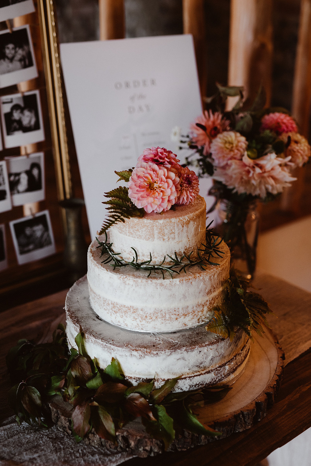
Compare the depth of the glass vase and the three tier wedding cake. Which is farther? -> The glass vase.
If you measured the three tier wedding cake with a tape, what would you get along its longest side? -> Approx. 35.8 centimeters.
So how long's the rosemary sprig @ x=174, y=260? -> Approx. 18.4 centimeters.
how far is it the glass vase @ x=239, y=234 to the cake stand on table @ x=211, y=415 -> Approx. 49.9 centimeters.
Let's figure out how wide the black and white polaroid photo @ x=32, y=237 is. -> Approx. 10.3 centimeters.
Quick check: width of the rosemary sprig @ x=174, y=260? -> Approx. 3.6 centimeters.
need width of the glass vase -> Approx. 7.7 centimeters.
